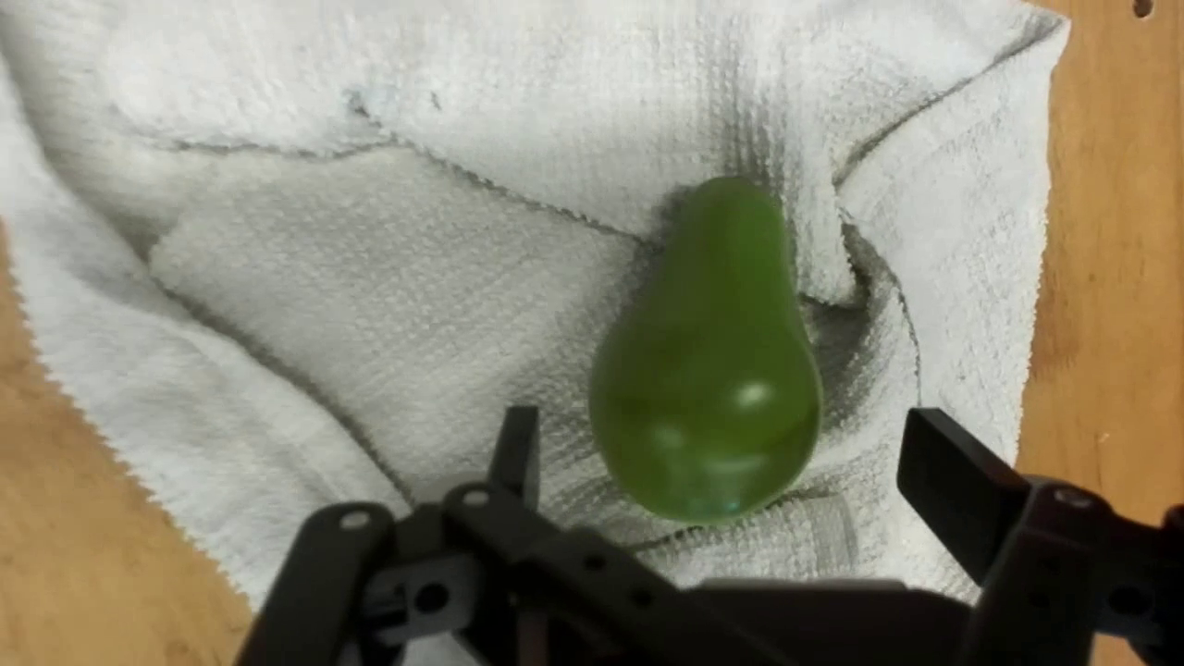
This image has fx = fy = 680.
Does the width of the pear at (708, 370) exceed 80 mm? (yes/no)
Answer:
no
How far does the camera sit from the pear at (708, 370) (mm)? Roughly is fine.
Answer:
about 156 mm
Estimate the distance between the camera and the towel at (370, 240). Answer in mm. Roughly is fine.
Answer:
about 191 mm
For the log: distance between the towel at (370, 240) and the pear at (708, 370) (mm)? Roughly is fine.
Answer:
about 102 mm
